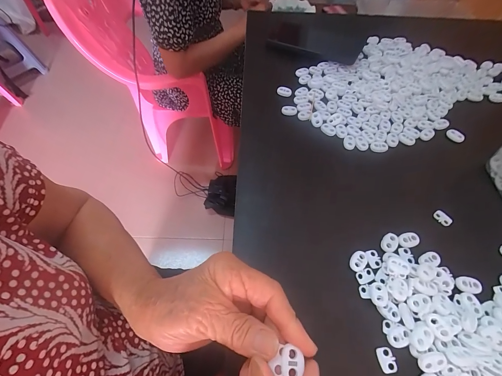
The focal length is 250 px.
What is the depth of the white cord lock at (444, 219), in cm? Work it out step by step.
Opposite edges: (434, 211), (450, 225)
Actual span ≈ 2.4 cm
Apparent span = sqrt((450 - 434)^2 + (225 - 211)^2) = 21 px
Depth = focal length * actual span / apparent span = 250 * 2.4 / 21 = 28.6 cm
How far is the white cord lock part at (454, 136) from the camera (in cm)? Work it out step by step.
Opposite edges: (447, 130), (463, 141)
Actual span ≈ 2.7 cm
Apparent span = sqrt((463 - 447)^2 + (141 - 130)^2) = 19 px
Depth = focal length * actual span / apparent span = 250 * 2.7 / 19 = 35.5 cm
